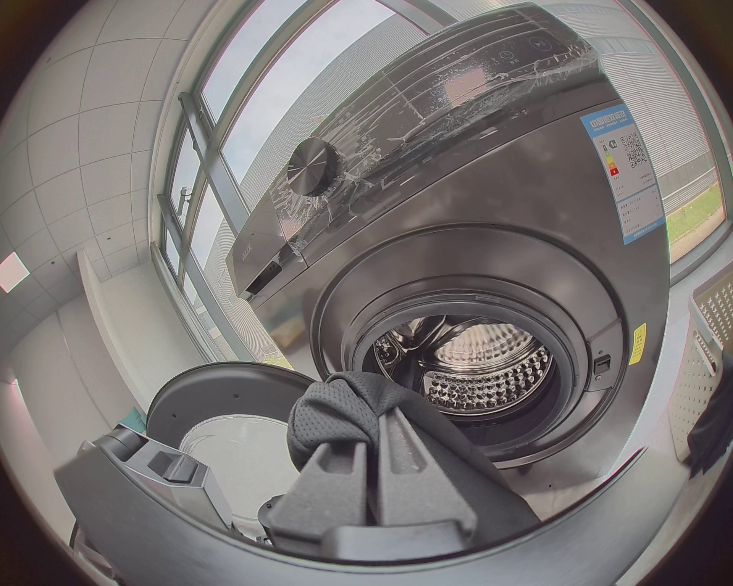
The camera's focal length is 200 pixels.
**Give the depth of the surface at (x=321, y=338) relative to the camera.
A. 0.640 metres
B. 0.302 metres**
B. 0.302 metres

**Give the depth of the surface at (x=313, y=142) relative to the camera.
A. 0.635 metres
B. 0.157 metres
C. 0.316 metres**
B. 0.157 metres

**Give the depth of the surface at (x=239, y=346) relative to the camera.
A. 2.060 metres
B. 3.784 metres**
A. 2.060 metres

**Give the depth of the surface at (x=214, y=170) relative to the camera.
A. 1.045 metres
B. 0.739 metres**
A. 1.045 metres

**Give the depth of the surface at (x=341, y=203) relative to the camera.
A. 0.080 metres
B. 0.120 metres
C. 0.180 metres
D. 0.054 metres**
C. 0.180 metres

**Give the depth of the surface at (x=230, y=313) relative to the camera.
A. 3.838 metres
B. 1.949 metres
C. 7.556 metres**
B. 1.949 metres

